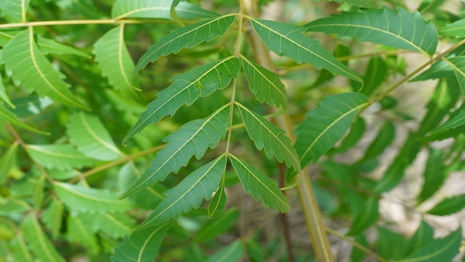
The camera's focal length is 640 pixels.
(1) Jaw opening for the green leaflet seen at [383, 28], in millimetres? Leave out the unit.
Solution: 19
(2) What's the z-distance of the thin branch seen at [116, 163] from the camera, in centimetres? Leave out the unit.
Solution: 40.9
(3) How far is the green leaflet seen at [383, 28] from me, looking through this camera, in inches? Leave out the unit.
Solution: 12.9
